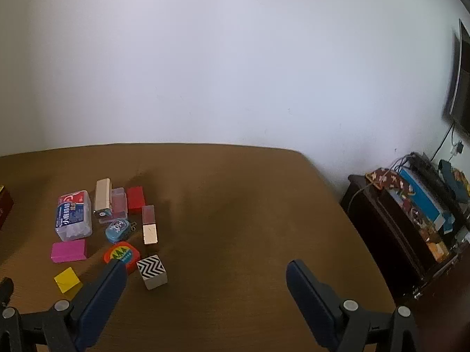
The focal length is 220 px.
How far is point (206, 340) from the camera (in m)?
0.214
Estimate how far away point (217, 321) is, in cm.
23.5
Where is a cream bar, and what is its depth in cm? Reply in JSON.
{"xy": [103, 194], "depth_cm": 32.6}
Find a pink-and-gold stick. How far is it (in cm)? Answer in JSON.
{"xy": [149, 223], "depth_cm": 31.7}
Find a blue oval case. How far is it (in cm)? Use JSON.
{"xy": [117, 231], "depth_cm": 30.1}
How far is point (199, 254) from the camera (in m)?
0.311
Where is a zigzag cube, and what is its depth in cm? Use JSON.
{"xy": [152, 271], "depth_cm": 24.9}
